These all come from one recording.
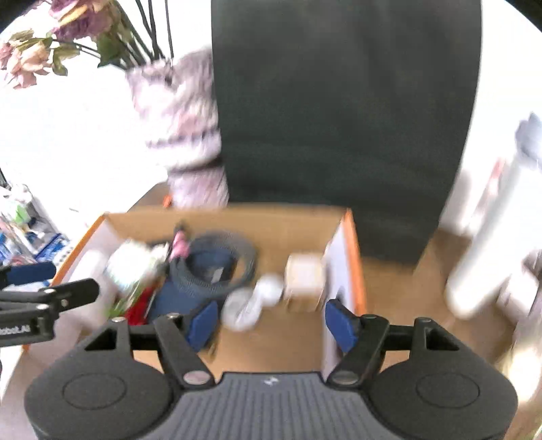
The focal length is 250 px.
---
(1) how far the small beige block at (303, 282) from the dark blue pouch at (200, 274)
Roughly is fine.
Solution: ~11 cm.
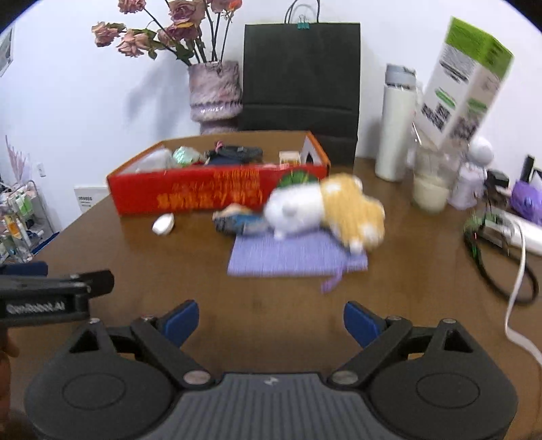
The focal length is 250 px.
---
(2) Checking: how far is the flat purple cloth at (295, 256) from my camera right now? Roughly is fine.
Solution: ~26 cm.
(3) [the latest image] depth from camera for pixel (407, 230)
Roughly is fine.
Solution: ~31 cm.
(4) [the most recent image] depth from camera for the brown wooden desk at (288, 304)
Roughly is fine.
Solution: ~21 cm.
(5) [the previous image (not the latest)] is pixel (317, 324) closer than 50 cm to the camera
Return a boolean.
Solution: True
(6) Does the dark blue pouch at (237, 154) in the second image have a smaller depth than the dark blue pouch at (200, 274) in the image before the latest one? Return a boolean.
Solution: False
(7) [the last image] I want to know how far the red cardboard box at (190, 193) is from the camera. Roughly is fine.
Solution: ~32 cm.
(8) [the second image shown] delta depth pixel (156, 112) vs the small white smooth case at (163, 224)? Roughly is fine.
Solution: ~35 cm.
